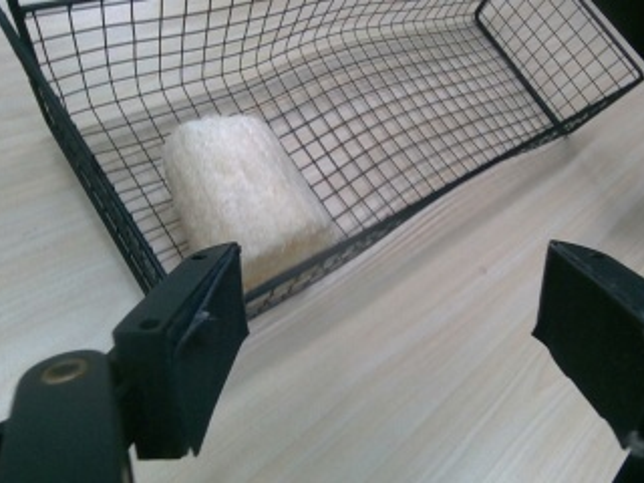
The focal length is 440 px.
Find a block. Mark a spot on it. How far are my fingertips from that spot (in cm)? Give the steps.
Where the fingertips would meet: at (387, 270), depth ~ 11.4 cm
Block: at (246, 208), depth ~ 18.5 cm
Ahead = object depth - fingertip depth = 18.5 - 11.4 = 7.1 cm
Right of the fingertips ~ -5.4 cm
Down from the fingertips ~ -2.2 cm
Distance = sqrt(ahead**2 + right**2 + down**2) = sqrt(7.1**2 + (-5.4)**2 + (-2.2)**2) = 9.2 cm
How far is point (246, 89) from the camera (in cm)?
28.1
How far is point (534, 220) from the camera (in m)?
0.337
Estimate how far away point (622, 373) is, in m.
0.073
